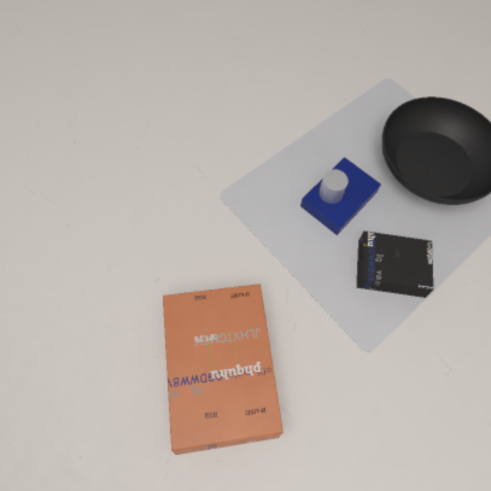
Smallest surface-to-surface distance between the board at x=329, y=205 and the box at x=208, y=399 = 4 inches
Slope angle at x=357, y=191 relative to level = 0°
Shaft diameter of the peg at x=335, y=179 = 1 inch
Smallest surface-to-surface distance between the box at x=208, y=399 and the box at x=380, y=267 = 4 inches
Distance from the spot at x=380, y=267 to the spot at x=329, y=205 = 3 inches
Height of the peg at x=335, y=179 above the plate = 1 inch
